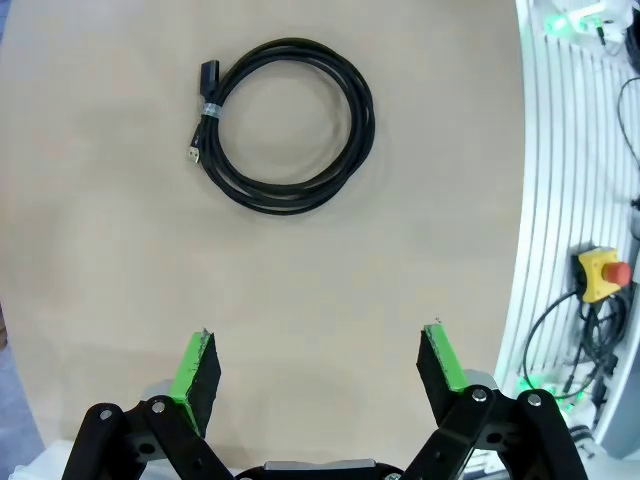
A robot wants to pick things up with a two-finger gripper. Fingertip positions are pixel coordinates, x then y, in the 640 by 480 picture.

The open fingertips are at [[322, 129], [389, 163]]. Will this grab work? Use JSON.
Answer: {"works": true}

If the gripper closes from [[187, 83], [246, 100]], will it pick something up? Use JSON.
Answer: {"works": true}

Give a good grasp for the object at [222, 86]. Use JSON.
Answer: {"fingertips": [[179, 138], [232, 130]]}

